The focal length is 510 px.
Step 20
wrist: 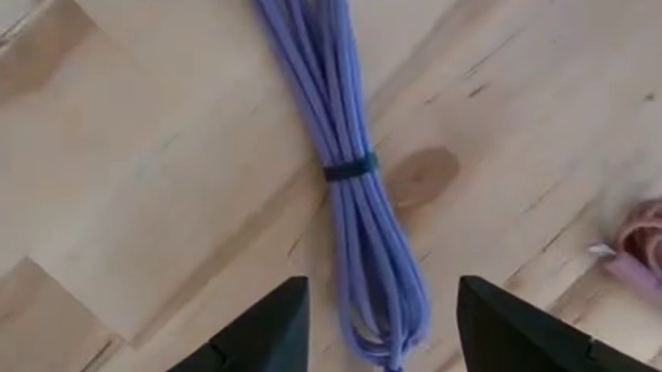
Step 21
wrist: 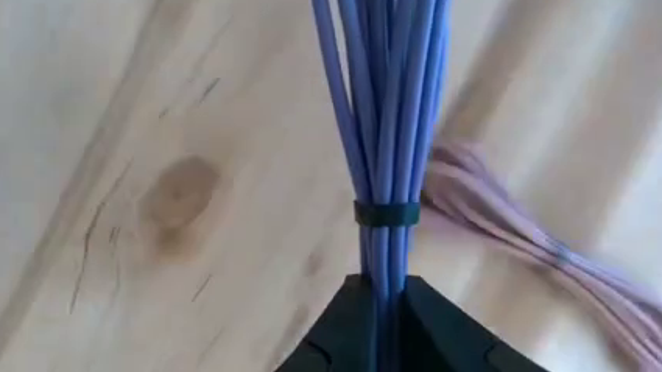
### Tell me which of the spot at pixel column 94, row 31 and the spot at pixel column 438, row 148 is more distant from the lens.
The more distant is the spot at pixel column 438, row 148.

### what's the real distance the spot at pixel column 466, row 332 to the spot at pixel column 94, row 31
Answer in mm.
I'd say 136 mm.

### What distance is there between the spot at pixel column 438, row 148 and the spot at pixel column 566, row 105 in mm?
About 63 mm, straight-line.

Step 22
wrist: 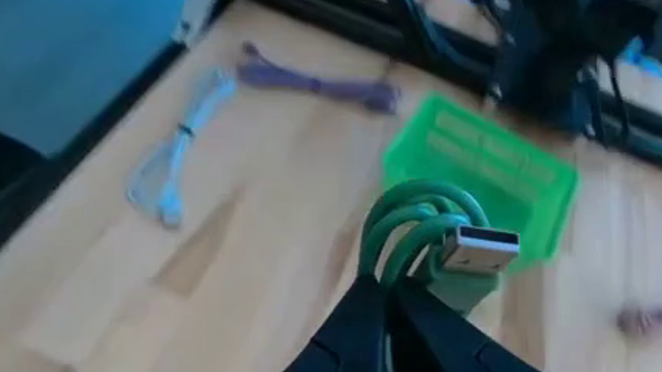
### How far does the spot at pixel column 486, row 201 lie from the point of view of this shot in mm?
Somewhere near 465 mm.

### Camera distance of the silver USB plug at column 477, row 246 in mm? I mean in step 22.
I'd estimate 97 mm.

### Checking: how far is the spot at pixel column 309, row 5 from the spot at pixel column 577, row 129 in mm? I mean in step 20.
I'd say 97 mm.

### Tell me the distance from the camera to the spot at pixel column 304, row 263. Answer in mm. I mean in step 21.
Depth: 180 mm.

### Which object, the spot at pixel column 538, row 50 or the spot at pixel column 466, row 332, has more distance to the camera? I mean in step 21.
The spot at pixel column 538, row 50 is farther.

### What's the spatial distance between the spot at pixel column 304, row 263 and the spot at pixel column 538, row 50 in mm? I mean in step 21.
They're about 122 mm apart.

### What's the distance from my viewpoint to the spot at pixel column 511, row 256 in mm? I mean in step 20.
About 170 mm.

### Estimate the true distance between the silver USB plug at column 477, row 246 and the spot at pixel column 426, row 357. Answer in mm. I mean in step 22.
Around 33 mm.

